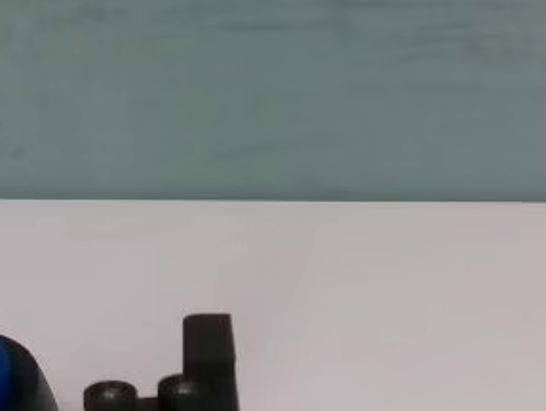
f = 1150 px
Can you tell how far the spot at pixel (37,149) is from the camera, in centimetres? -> 52.7cm.
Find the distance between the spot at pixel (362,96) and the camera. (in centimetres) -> The camera is 48.9cm from the spot at pixel (362,96).
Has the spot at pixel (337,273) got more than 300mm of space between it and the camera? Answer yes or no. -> Yes.
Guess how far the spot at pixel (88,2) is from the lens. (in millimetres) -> Looks like 495mm.
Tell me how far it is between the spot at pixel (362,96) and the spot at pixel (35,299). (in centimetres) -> roughly 16.2cm
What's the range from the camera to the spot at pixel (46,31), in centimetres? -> Around 50.4cm.
